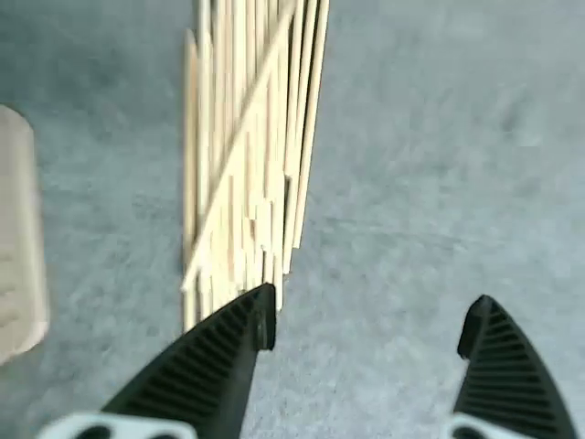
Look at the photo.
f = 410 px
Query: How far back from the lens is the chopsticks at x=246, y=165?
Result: Looks like 0.258 metres.
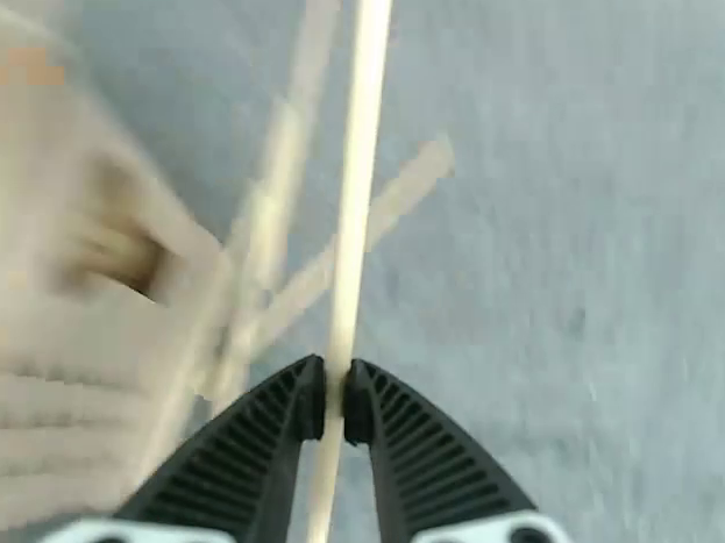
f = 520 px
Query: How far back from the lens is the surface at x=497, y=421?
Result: Looks like 0.264 metres.
